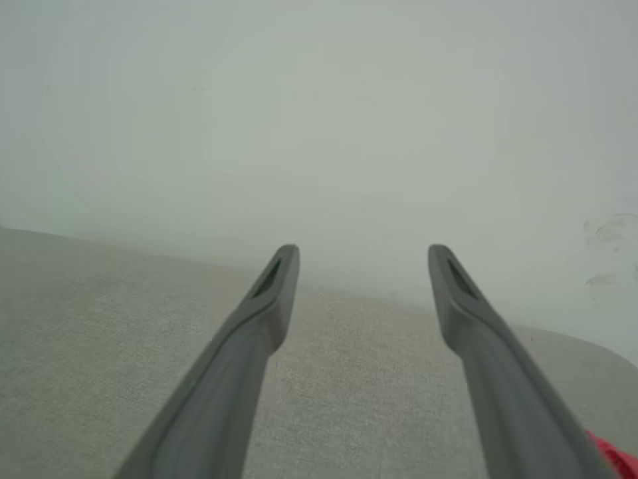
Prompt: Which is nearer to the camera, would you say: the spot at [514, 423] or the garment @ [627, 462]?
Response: The spot at [514, 423].

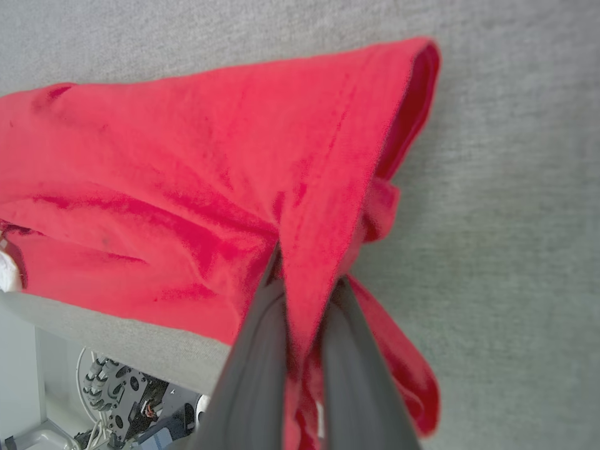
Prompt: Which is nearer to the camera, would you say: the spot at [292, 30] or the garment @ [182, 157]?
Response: The spot at [292, 30].

